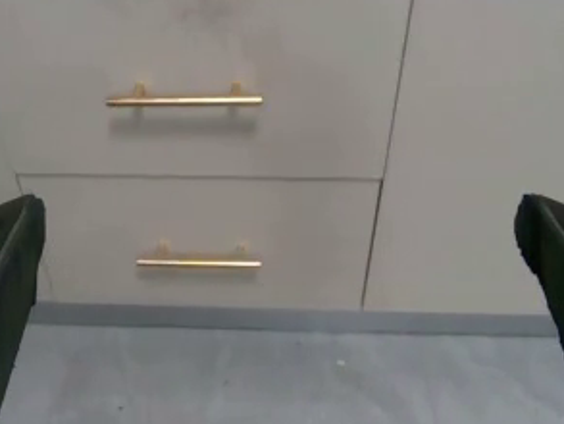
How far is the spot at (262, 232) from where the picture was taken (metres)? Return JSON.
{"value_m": 0.731}

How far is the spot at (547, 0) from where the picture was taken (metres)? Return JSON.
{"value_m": 0.558}

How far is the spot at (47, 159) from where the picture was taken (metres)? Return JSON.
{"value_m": 0.662}

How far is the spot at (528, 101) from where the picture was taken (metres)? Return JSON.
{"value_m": 0.623}

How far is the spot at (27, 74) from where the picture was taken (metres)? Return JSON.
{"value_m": 0.595}

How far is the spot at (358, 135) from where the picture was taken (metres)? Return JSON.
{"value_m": 0.644}

